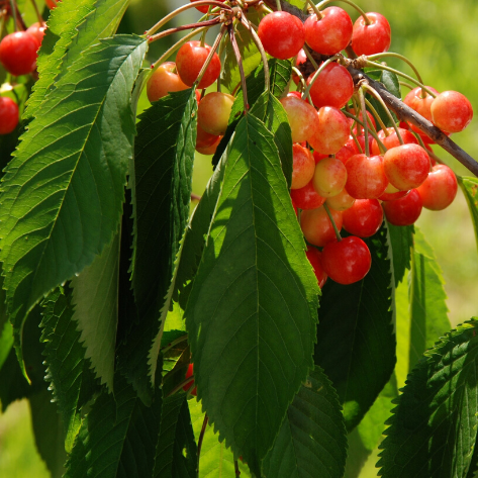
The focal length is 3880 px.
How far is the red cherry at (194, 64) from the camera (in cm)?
160.3
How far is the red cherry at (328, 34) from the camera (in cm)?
160.4
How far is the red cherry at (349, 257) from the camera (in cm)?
162.2
